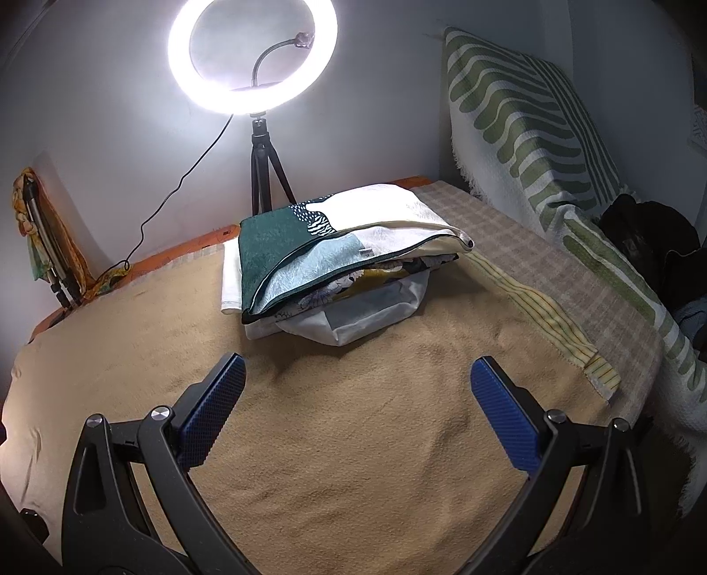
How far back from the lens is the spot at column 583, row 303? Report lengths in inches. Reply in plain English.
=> The range from the camera to the spot at column 583, row 303 is 10.7in.
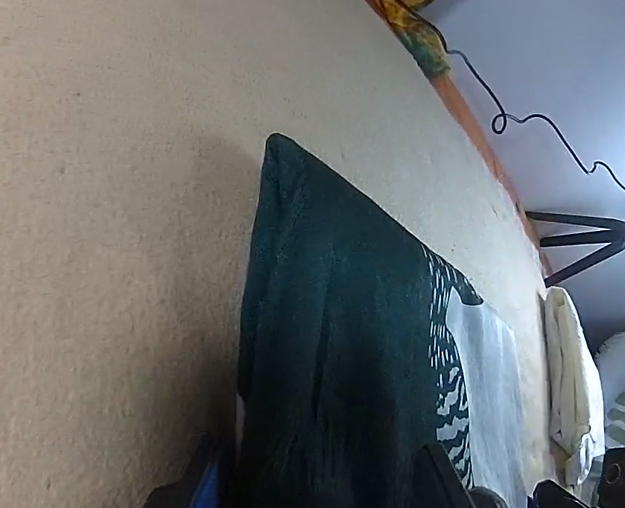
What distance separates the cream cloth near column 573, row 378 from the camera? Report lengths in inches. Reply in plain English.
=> The camera is separated from the cream cloth near column 573, row 378 by 17.5in.
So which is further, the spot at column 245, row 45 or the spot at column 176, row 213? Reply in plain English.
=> Of the pair the spot at column 245, row 45 and the spot at column 176, row 213, the one farther out is the spot at column 245, row 45.
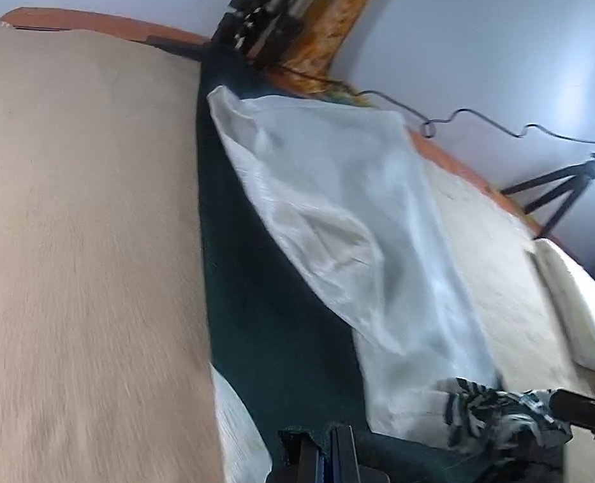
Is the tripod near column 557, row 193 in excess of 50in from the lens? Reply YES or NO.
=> NO
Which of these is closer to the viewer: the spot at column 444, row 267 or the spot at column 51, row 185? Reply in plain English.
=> Comparing the spot at column 444, row 267 with the spot at column 51, row 185, the nearer to the camera is the spot at column 51, row 185.
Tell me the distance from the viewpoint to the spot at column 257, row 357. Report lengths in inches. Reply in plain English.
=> In camera coordinates, the spot at column 257, row 357 has a depth of 6.9in.
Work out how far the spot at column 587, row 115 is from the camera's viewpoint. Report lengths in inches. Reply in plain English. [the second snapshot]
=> The spot at column 587, row 115 sits 18.2in from the camera.
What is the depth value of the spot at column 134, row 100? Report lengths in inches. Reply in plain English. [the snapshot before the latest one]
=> The distance between the lens and the spot at column 134, row 100 is 4.2in.
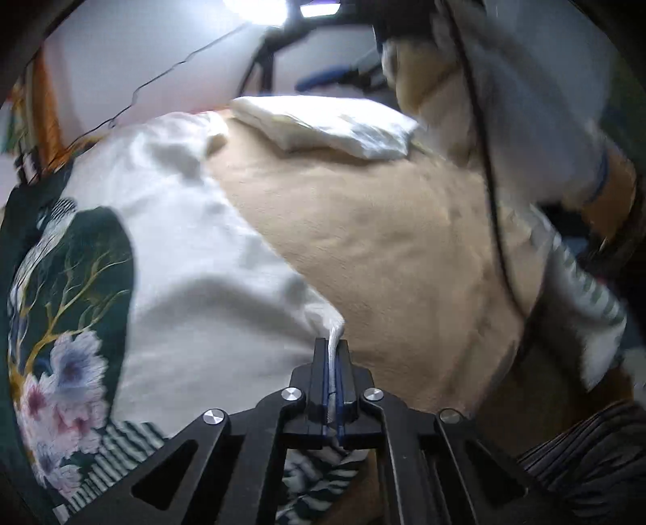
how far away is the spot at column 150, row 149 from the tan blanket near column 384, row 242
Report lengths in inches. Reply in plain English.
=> The actual distance between the tan blanket near column 384, row 242 and the spot at column 150, row 149 is close to 12.1in.
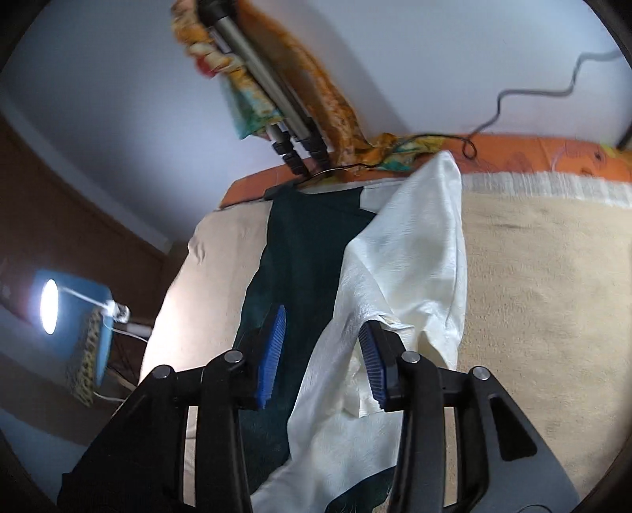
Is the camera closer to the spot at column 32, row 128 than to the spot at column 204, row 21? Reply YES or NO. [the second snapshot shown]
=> YES
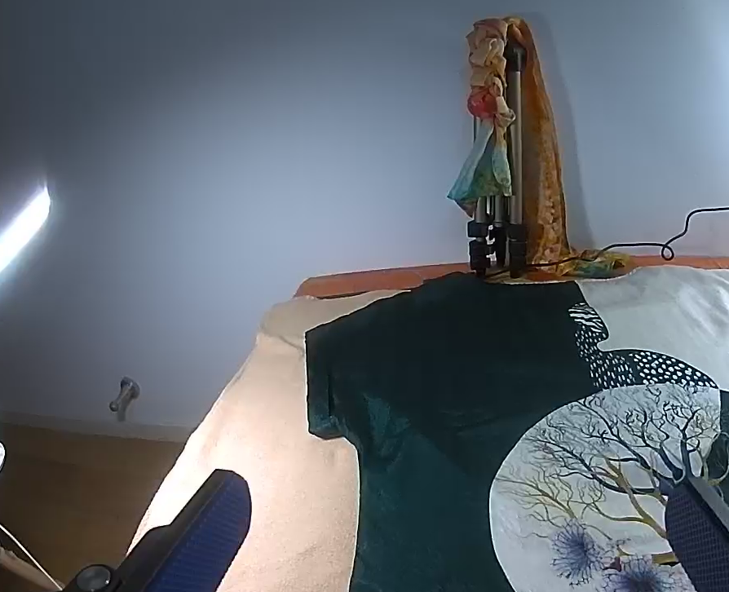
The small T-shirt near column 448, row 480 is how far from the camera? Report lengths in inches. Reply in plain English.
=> The camera's distance to the small T-shirt near column 448, row 480 comes out to 13.7in.
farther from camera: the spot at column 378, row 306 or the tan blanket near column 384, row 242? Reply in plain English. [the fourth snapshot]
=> Comparing the tan blanket near column 384, row 242 and the spot at column 378, row 306, the more distant object is the tan blanket near column 384, row 242.
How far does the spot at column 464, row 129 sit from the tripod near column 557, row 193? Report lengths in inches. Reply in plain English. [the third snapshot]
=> Taking depth into account, the tripod near column 557, row 193 and the spot at column 464, row 129 are 8.7in apart.
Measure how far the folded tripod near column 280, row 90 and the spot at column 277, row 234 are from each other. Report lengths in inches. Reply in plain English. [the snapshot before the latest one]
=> The actual distance between the folded tripod near column 280, row 90 and the spot at column 277, row 234 is close to 7.3in.
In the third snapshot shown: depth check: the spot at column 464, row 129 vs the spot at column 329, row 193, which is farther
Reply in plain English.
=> Of the spot at column 464, row 129 and the spot at column 329, row 193, the one sitting further away is the spot at column 464, row 129.
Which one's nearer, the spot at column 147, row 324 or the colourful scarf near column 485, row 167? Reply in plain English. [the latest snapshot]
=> Of the spot at column 147, row 324 and the colourful scarf near column 485, row 167, the camera is closer to the colourful scarf near column 485, row 167.
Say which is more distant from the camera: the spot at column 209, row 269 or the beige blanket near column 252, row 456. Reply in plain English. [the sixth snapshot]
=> Of the spot at column 209, row 269 and the beige blanket near column 252, row 456, the one sitting further away is the spot at column 209, row 269.
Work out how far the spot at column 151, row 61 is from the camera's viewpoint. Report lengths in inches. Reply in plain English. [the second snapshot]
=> Judging by eye, the spot at column 151, row 61 is 4.6in from the camera.
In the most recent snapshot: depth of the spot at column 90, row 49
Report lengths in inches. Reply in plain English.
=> From where the picture was taken, the spot at column 90, row 49 is about 25.1in away.
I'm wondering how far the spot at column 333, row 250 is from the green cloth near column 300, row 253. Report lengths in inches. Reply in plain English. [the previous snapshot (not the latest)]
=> As the crow flies, the green cloth near column 300, row 253 to the spot at column 333, row 250 is 1.6in.
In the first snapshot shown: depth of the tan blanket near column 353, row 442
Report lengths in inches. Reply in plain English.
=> Judging by eye, the tan blanket near column 353, row 442 is 7.6in from the camera.
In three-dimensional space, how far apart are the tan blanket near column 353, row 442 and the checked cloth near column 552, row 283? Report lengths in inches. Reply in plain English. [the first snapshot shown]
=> Between the tan blanket near column 353, row 442 and the checked cloth near column 552, row 283, the distance is 12.8in.
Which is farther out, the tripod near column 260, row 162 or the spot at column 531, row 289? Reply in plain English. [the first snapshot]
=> Between the tripod near column 260, row 162 and the spot at column 531, row 289, the more distant from the lens is the tripod near column 260, row 162.
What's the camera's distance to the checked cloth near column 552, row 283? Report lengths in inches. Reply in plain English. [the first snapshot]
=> Seen from the camera, the checked cloth near column 552, row 283 lies at a depth of 12.1in.
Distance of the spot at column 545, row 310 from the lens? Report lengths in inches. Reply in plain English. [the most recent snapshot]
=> Along the camera's viewing axis, the spot at column 545, row 310 is 21.0in out.
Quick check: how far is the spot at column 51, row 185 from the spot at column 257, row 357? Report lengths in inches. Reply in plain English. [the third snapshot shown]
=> The Euclidean distance from the spot at column 51, row 185 to the spot at column 257, row 357 measures 5.7in.
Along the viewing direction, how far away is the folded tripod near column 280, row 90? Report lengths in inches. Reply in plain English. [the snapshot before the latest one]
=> The distance from the camera to the folded tripod near column 280, row 90 is 9.4in.
